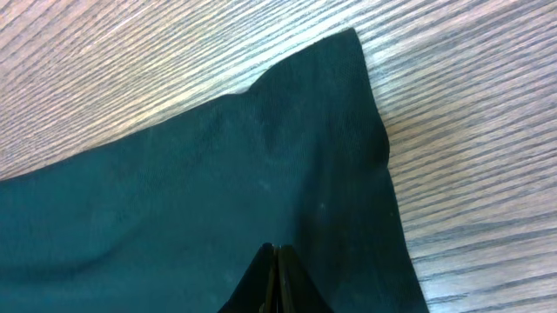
Input: how far between the surface at (67, 79) and the cloth seen at (175, 191)
Roughly is fine. Reply in plain English.
Output: Roughly 11 cm in a straight line.
Input: Measure the surface at (317, 265) to the surface at (268, 55), straight line. Roughly is fine. Reply in plain English.
Output: I'd say 11 cm.
Input: The cloth seen at (175, 191) or the surface at (268, 55): which one is nearer the camera? Reply in plain English.
Output: The surface at (268, 55), it seems.
Input: Find which of the surface at (110, 96) and the surface at (317, 265) lies farther from the camera. Reply in plain English.
Output: I'd go with the surface at (110, 96).
Input: For this image, is the surface at (205, 121) less than 9.2 cm away from the camera? Reply YES or NO.
Output: NO
